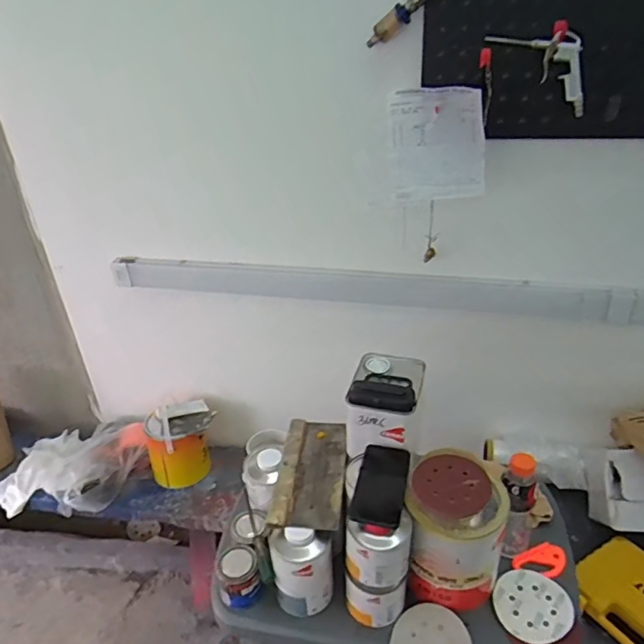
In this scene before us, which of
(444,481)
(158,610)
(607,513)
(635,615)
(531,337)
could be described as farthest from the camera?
(158,610)

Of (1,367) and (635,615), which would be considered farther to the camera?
(1,367)

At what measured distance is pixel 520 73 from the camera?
97.7cm

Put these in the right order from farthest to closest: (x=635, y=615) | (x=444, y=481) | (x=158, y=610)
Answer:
1. (x=158, y=610)
2. (x=635, y=615)
3. (x=444, y=481)

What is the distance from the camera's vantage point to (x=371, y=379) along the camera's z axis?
1.002 m

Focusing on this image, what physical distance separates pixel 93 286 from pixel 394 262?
87.4cm

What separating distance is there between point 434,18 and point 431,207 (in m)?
0.336

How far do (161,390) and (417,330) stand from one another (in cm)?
83.5

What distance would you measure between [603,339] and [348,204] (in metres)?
0.640

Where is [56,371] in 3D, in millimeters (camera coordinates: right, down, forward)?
(-826, 156, 1675)

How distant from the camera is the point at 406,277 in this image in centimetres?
127.8

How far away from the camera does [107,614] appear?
5.406ft

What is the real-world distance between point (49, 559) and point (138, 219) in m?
1.198

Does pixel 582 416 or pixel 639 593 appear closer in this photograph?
pixel 639 593

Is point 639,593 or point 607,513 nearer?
point 639,593

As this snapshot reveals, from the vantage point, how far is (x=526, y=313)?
1205 mm

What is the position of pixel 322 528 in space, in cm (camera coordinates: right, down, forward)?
(0.1, 33.4, 87.0)

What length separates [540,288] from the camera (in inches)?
44.41

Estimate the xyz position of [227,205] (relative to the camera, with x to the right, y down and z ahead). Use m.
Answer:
(-0.254, -0.311, 1.438)

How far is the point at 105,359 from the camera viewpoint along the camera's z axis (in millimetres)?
1639

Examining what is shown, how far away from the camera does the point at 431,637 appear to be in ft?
2.844

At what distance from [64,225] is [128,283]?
10.08 inches

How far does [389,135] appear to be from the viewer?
1.060 meters
